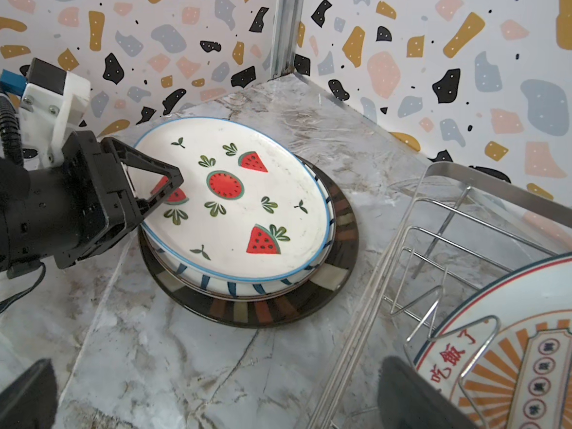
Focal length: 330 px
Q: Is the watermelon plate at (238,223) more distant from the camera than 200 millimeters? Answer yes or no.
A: yes
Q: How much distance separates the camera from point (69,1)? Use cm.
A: roughly 35.7 centimeters
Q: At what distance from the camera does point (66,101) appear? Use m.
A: roughly 0.212 meters
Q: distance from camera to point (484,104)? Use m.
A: roughly 0.442 meters
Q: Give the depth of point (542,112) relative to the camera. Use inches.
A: roughly 16.0 inches
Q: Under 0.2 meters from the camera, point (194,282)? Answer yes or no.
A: no
